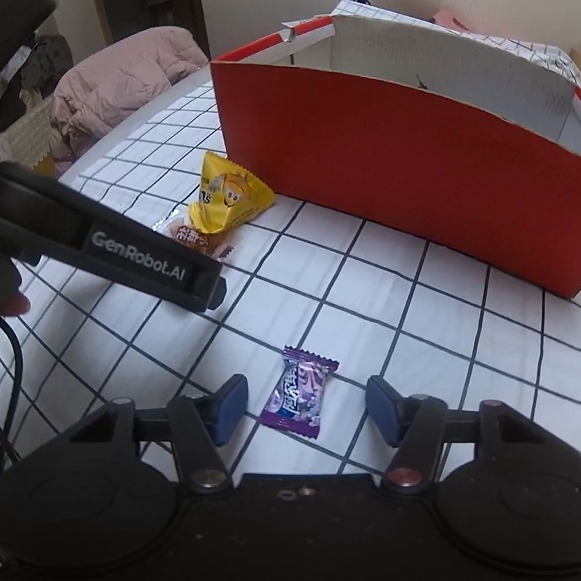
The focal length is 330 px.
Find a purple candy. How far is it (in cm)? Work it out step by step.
Location: (293, 404)
Edges: (287, 430), (311, 353)
Size in pixels = √((311 - 287)² + (430 - 353)²) = 81 px
Actual size ≈ 4.1 cm
Depth = focal length × actual size / size in pixels = 330 × 4.1 / 81 = 16.7 cm
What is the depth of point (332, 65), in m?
0.311
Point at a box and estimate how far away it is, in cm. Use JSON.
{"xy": [435, 134], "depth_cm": 14.7}
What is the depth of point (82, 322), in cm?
19.1
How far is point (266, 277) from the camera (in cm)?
20.6
